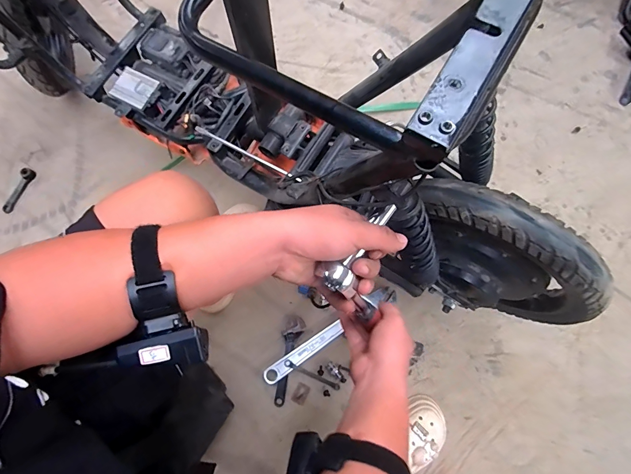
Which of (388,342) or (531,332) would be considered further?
(531,332)

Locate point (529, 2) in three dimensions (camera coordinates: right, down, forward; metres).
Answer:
(0.163, -0.178, 0.269)

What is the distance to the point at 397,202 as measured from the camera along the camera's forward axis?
34.4cm

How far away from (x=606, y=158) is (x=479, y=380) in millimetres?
686

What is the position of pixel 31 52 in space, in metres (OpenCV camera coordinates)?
(-0.519, -0.338, 0.646)

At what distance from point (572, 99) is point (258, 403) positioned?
1167mm

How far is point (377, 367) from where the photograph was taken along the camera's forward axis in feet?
1.325

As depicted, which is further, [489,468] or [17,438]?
[489,468]

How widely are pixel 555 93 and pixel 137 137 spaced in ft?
3.887

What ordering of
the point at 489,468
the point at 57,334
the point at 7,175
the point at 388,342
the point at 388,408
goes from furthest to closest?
1. the point at 7,175
2. the point at 489,468
3. the point at 388,342
4. the point at 388,408
5. the point at 57,334

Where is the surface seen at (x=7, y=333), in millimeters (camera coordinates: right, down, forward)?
(-223, 70, 256)

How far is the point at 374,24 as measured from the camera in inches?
42.07

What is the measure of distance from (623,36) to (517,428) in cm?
114.0

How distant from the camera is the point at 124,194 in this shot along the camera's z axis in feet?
1.210

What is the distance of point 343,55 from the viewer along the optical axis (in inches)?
41.46

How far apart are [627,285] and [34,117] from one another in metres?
1.602

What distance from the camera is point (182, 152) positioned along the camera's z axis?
71.3 cm

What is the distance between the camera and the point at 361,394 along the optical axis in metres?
0.385

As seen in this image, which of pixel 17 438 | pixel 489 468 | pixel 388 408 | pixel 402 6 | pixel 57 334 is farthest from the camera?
pixel 402 6

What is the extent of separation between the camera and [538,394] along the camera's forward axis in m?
0.804

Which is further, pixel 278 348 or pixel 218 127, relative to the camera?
pixel 278 348

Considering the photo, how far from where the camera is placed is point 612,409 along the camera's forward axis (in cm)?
79.6

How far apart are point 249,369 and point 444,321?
470mm
